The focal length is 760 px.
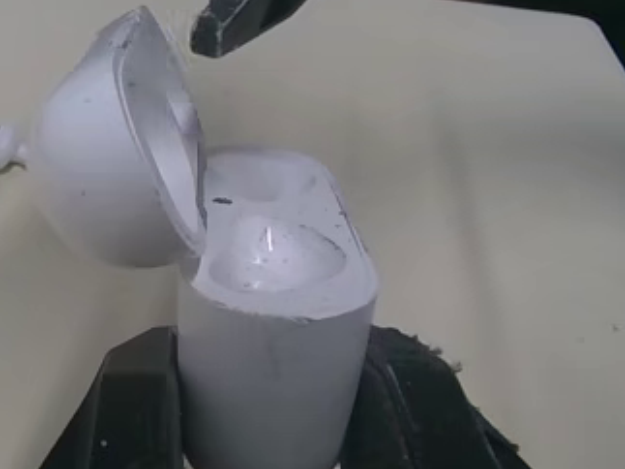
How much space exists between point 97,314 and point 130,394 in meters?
0.125

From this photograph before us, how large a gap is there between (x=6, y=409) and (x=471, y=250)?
0.151 m

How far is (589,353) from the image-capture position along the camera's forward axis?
21.1cm

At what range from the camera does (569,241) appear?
0.263 meters

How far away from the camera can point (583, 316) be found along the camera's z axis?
0.225 m

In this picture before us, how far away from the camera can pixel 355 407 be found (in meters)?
0.082

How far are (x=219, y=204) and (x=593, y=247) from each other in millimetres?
208

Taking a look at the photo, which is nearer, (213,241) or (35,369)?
(213,241)

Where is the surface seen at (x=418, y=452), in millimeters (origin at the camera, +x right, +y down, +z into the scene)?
(9, 19, 68)

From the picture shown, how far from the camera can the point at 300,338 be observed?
0.071m

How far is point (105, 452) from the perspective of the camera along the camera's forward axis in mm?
65

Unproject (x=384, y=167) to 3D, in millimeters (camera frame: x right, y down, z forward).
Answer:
(26, -24, 294)

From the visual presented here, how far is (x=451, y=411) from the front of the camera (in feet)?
0.243

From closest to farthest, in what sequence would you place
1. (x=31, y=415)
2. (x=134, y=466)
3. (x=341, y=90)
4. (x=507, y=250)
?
(x=134, y=466), (x=31, y=415), (x=507, y=250), (x=341, y=90)

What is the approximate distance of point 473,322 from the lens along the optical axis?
0.705 feet

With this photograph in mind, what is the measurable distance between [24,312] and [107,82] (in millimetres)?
131

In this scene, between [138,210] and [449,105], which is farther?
[449,105]

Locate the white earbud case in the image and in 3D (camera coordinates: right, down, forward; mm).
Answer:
(275, 376), at (-4, 14, 73)
